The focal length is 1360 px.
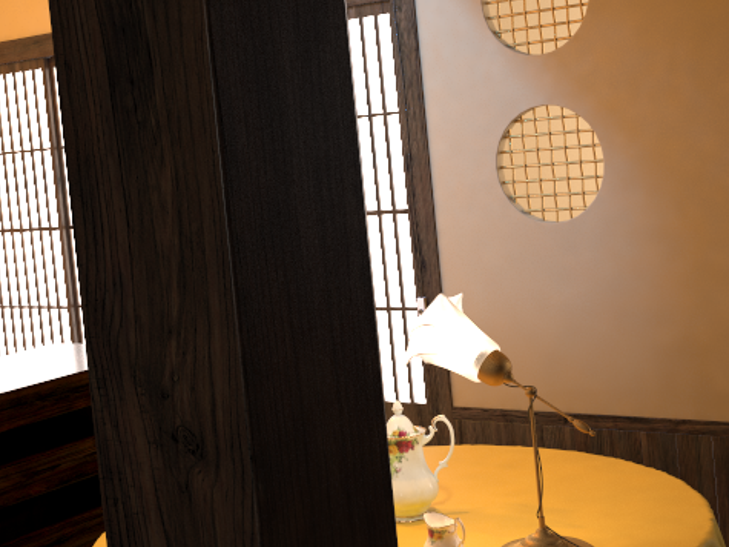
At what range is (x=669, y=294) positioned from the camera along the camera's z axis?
4.68 metres

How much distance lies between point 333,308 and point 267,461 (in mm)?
88

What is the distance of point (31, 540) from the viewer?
343cm

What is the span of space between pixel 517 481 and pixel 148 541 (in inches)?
101

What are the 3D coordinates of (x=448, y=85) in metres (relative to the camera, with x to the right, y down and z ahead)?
(0.31, -0.70, 5.04)

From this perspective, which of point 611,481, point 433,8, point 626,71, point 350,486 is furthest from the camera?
point 433,8

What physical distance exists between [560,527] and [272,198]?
7.45 ft

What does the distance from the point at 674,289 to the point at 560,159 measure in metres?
1.65

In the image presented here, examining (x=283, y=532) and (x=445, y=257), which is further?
(x=445, y=257)

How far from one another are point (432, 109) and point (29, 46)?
223 centimetres

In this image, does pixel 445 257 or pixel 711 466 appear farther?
pixel 445 257

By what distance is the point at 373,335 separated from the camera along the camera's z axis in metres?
0.71

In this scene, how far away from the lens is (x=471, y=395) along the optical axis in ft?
17.0

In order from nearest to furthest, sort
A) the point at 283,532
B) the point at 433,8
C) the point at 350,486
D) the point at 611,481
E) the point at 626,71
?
1. the point at 283,532
2. the point at 350,486
3. the point at 611,481
4. the point at 626,71
5. the point at 433,8

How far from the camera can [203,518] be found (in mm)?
653

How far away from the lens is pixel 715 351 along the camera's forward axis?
462cm

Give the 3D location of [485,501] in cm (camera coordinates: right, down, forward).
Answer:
(26, 50, 303)

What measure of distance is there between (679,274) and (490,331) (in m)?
0.77

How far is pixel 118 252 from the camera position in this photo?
661 mm

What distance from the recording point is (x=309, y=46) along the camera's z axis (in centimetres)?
67

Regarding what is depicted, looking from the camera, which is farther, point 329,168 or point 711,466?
point 711,466

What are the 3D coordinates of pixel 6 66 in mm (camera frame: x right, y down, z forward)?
(-1727, -996, 6445)

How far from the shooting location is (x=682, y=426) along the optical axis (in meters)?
4.72
